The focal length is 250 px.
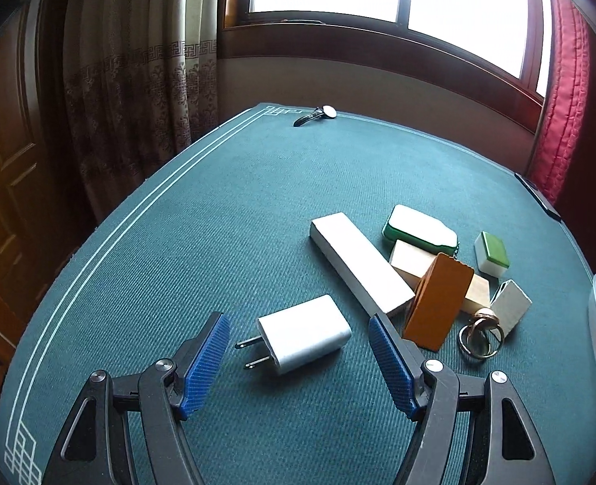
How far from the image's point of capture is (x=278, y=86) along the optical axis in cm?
63.6

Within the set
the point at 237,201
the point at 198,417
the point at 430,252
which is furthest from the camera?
the point at 237,201

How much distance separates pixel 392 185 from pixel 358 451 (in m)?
0.264

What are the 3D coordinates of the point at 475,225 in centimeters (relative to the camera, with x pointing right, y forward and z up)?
(20.7, 23.4, 2.2)

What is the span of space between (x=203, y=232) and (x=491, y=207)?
1.195ft

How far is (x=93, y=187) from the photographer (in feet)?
2.139

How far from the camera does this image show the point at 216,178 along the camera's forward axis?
262 mm

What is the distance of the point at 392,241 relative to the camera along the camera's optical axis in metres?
0.193

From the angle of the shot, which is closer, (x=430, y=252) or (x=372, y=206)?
(x=430, y=252)

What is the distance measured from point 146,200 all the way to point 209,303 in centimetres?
15.8

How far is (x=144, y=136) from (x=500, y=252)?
0.935 metres

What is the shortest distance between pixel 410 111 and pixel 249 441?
763 mm

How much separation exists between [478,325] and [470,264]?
7.6cm

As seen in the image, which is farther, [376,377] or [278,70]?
[278,70]

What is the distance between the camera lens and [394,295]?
145mm

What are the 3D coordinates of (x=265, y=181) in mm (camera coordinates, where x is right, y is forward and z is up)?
(-35, 257, 65)

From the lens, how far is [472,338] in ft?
0.450

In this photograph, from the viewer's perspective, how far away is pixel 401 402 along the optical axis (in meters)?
0.068

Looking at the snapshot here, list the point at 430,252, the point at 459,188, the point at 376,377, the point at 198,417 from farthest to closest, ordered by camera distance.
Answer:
the point at 459,188 → the point at 430,252 → the point at 376,377 → the point at 198,417

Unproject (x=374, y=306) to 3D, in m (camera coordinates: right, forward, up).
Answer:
(0.047, 0.143, -0.039)

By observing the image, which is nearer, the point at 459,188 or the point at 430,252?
the point at 430,252

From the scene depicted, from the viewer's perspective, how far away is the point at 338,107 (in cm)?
63.6

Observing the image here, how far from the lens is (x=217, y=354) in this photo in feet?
0.318
